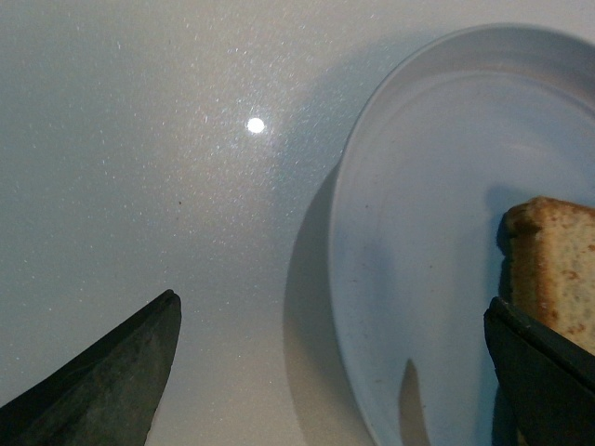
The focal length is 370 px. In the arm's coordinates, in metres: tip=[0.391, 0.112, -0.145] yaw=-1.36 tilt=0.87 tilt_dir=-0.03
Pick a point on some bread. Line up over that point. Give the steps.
Bread: pixel (558, 269)
Going straight down, the gripper lands at: (291, 315)
Offset right in the image ≈ 0.089 m
Offset up in the image ≈ 0.017 m
Image right, in the arm's axes = (cos(yaw), sin(yaw)) = (cos(-1.36), sin(-1.36)) = (0.209, -0.978)
Image up, in the arm's axes = (-sin(yaw), cos(yaw)) = (0.978, 0.209)
Move = offset right × image right + offset up × image up = 0.089 × (0.209, -0.978) + 0.017 × (0.978, 0.209) = (0.035, -0.083) m
Target = tip + move = (0.391, 0.112) + (0.035, -0.083) = (0.426, 0.029) m
Distance to move = √(0.035² + (-0.083)²) = 0.090 m
Lined up before the move (within 0.02 m)? 0.090 ≥ 0.02, so no
